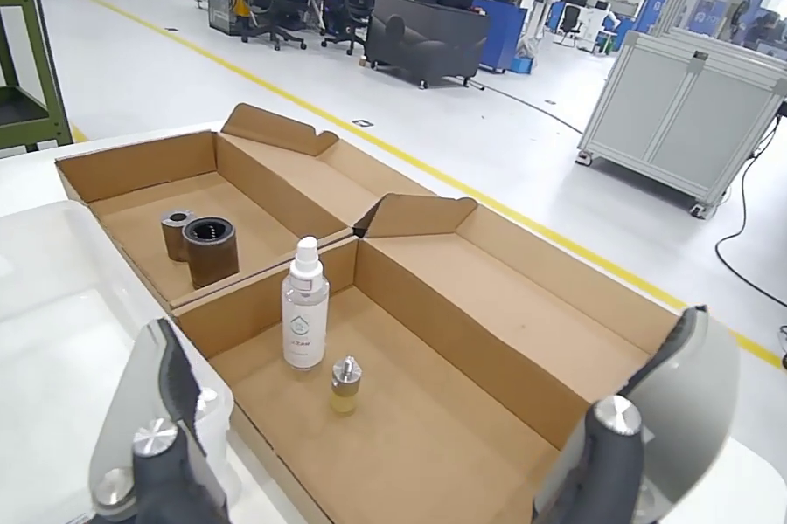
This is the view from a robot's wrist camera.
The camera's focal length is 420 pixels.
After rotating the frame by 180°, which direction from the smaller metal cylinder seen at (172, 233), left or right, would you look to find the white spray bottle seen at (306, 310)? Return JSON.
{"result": "left"}
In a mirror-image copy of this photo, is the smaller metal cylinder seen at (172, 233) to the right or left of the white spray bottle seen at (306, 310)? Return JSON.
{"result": "right"}
